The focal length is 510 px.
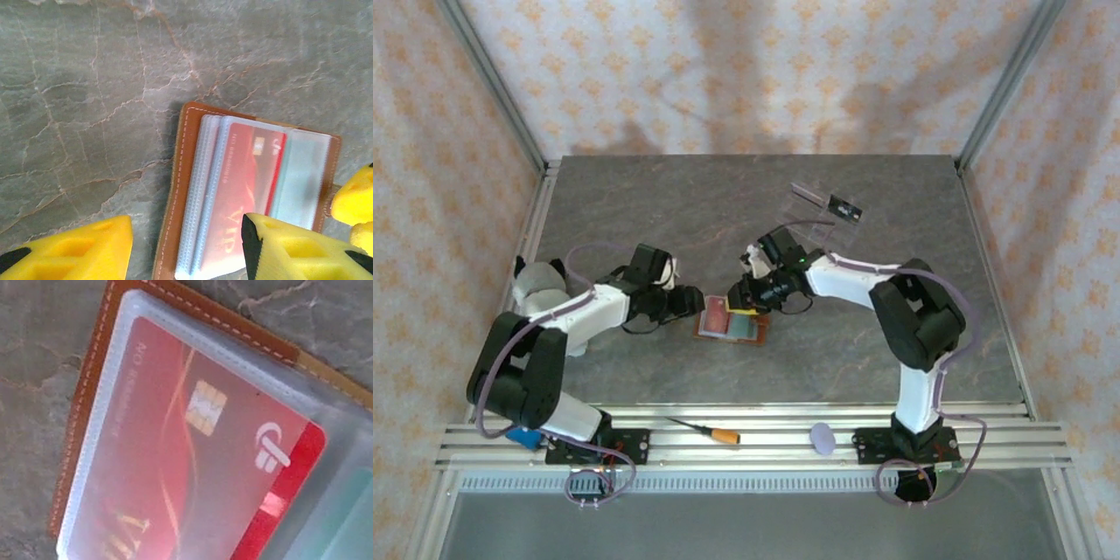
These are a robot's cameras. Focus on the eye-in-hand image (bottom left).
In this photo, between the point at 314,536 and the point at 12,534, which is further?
the point at 12,534

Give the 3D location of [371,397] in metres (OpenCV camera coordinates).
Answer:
(0.037, -0.004, 0.109)

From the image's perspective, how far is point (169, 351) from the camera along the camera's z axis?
120 mm

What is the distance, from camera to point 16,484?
0.698ft

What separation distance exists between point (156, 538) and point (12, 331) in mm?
109

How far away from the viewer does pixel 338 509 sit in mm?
103

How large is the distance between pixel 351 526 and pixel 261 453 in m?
0.023

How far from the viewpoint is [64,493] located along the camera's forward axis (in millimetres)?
174

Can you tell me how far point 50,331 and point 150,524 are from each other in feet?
0.275

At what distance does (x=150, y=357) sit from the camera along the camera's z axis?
12.4 cm

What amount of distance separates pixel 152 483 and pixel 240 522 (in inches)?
1.04

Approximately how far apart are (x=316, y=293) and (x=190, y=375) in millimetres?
31

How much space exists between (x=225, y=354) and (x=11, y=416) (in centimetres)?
12.5

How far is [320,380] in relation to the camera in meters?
0.115

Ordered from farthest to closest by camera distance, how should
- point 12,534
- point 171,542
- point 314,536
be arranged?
point 12,534, point 171,542, point 314,536

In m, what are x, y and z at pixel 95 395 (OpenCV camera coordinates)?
(-0.025, -0.007, 0.141)

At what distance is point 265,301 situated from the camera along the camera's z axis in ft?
0.403

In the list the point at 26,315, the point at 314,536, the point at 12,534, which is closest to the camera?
the point at 314,536

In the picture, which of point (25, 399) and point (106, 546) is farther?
point (25, 399)

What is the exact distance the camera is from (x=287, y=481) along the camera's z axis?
4.24 inches

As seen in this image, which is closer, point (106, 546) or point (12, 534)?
point (106, 546)

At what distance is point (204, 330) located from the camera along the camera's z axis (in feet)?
0.394

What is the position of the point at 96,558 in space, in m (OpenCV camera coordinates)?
(-0.028, 0.042, 0.152)
